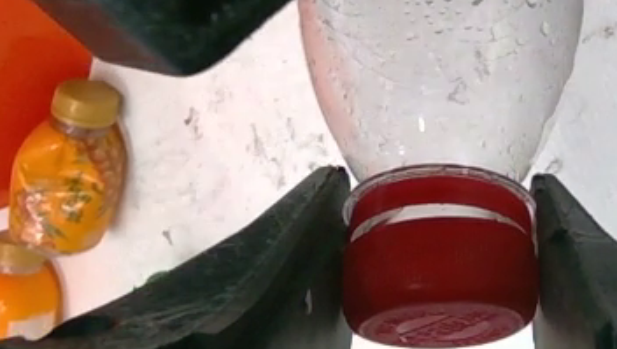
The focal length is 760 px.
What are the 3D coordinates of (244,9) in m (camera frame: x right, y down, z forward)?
(-0.006, -0.015, 0.072)

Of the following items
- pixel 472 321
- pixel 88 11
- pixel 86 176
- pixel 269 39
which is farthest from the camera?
pixel 86 176

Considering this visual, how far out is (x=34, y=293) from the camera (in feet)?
2.174

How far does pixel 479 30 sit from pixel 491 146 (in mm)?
19

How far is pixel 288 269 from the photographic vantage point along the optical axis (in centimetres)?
9.8

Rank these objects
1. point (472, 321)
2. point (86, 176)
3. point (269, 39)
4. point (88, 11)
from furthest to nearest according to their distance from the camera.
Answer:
point (86, 176) → point (269, 39) → point (472, 321) → point (88, 11)

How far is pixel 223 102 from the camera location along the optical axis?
1.614 ft

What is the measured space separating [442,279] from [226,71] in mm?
385

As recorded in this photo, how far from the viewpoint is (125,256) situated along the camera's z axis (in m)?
0.611

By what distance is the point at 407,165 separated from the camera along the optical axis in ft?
0.407

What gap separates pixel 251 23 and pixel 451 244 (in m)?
0.055

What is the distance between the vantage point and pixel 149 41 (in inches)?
2.75

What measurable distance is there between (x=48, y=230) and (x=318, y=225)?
0.485 metres

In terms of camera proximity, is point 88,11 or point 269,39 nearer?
point 88,11

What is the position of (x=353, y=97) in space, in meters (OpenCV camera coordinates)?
(0.008, -0.013, 0.127)

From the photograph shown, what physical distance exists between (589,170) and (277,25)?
202 mm

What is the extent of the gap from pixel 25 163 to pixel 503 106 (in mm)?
483

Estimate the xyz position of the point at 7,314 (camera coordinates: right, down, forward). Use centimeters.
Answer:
(-22.5, 10.5, 65.3)

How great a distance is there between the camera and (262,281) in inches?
3.68

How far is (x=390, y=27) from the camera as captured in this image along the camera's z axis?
0.121m

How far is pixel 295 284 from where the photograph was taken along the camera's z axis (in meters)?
0.098

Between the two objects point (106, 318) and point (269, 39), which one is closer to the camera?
point (106, 318)

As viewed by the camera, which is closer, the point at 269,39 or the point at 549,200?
the point at 549,200
